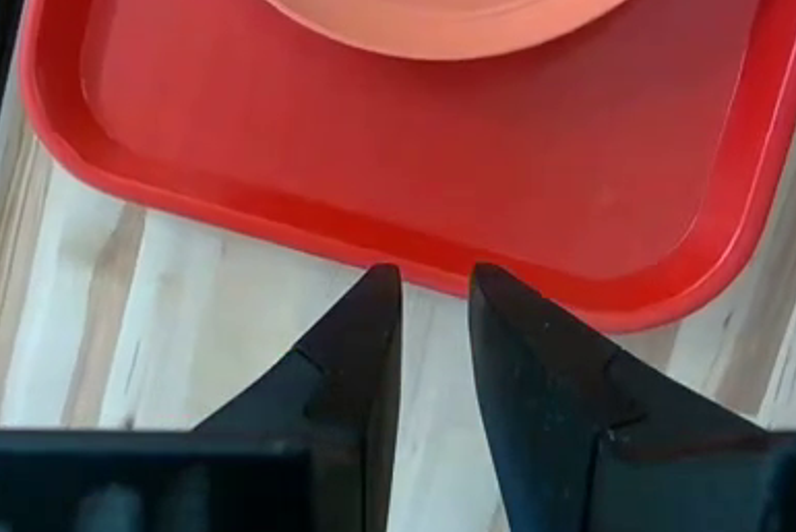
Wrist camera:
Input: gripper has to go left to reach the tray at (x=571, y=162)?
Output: no
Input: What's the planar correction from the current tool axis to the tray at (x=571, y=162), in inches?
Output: 3.1 inches right, then 1.7 inches down
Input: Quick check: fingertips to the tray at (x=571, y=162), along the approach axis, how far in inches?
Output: roughly 7.8 inches
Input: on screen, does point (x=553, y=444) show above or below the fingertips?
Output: below
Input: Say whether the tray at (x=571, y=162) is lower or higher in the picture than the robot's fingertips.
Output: higher
